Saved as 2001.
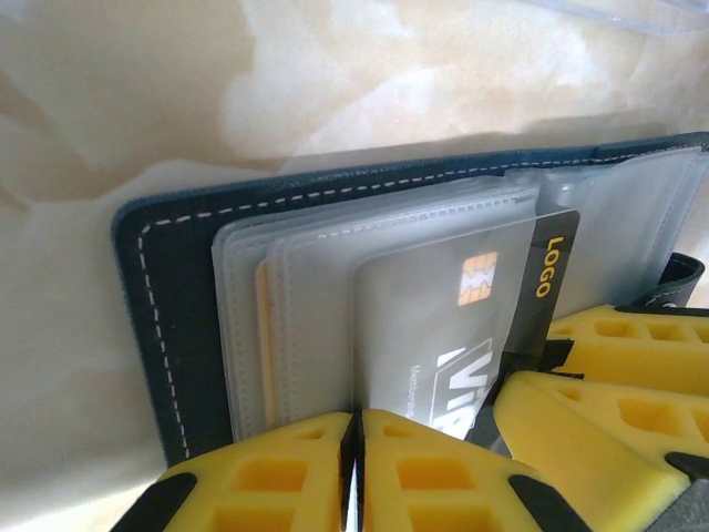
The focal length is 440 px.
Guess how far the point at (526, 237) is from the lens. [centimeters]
I'd estimate 8.9 centimeters.
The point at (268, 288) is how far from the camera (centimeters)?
The camera is 6.8 centimeters from the point at (268, 288).
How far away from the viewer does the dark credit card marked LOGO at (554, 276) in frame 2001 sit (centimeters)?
That's 9.8 centimeters.
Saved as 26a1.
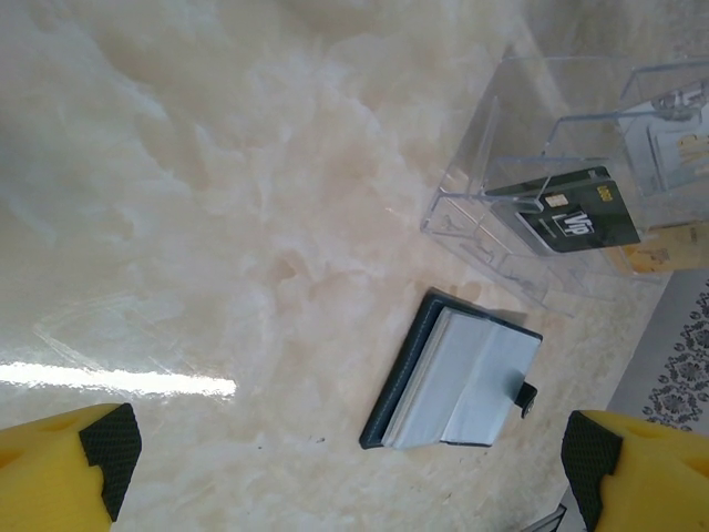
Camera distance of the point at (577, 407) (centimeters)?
About 58.7 centimeters.
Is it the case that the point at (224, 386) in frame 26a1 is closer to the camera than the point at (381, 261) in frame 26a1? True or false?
True.
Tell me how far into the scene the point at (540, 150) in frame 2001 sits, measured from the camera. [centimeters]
Approximately 9.9 centimeters.
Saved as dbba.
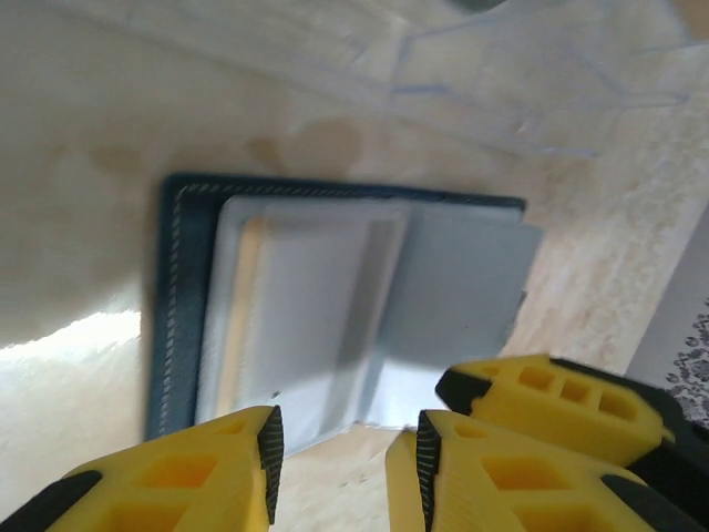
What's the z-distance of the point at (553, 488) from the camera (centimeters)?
The point at (553, 488) sits about 6.5 centimeters away.
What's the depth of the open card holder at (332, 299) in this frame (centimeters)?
It's roughly 13.9 centimeters from the lens.
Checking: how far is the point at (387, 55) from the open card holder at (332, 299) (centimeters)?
I get 7.6 centimeters.
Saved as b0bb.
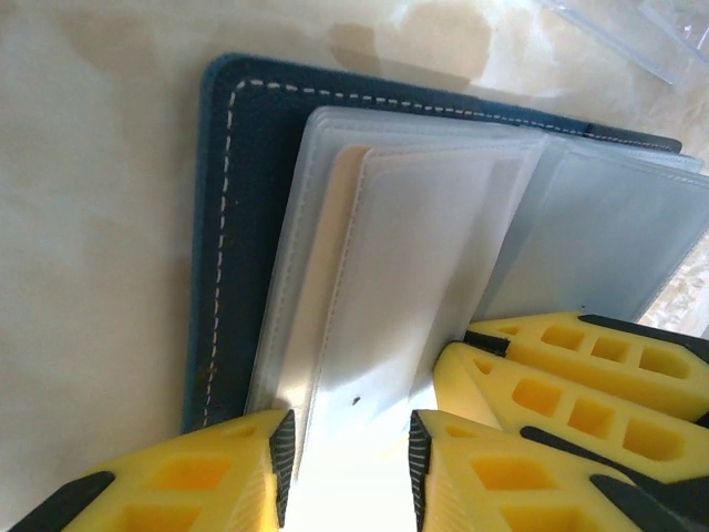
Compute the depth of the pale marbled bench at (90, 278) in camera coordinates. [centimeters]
Its depth is about 6.4 centimeters.
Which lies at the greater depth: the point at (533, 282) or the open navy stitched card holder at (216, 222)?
The point at (533, 282) is farther.
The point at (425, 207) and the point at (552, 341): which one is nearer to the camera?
Pretty sure it's the point at (425, 207).
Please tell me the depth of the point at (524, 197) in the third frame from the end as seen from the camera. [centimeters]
Around 20.4 centimeters.
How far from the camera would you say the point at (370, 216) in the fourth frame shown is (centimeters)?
7.6 centimeters.
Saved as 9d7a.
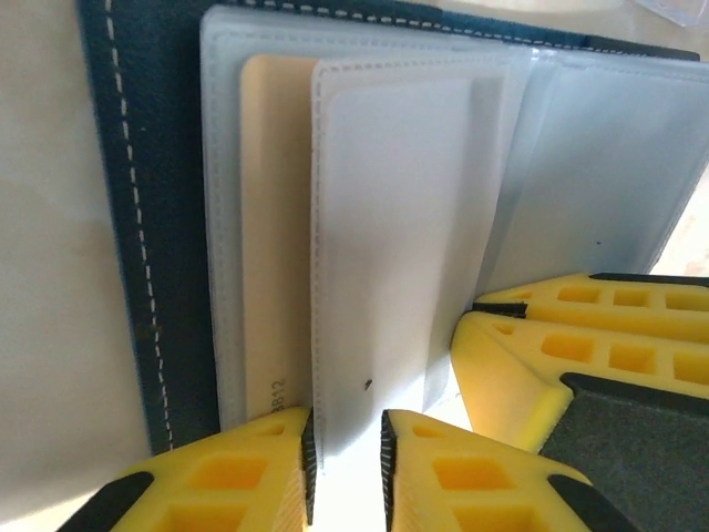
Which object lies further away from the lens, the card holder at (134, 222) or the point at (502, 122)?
The point at (502, 122).
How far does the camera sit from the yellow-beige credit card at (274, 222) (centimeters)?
Looks like 6.9 centimeters.
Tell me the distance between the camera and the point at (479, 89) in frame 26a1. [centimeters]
22.7 centimeters, roughly.
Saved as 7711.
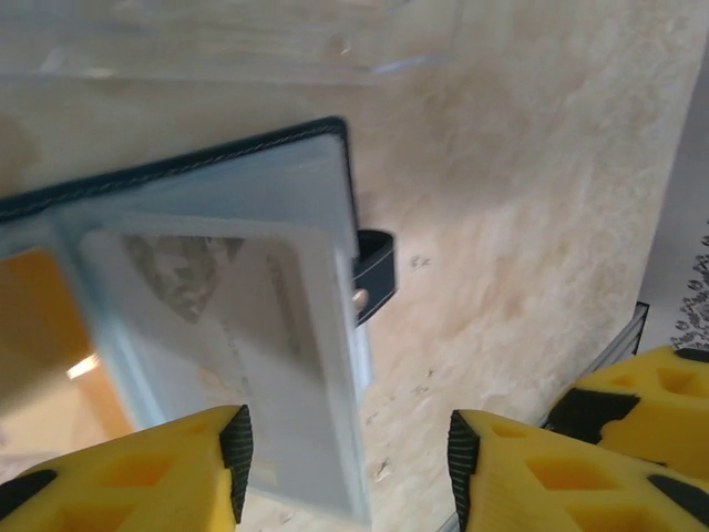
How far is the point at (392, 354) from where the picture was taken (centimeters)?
That's 20.4 centimeters.
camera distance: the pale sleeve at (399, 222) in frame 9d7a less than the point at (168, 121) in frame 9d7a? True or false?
False.
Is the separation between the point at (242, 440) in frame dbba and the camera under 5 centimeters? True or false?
False.
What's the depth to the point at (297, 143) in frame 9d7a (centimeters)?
Maybe 6.5 centimeters.
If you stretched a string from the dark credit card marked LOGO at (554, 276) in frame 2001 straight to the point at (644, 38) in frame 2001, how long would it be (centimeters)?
6.0 centimeters
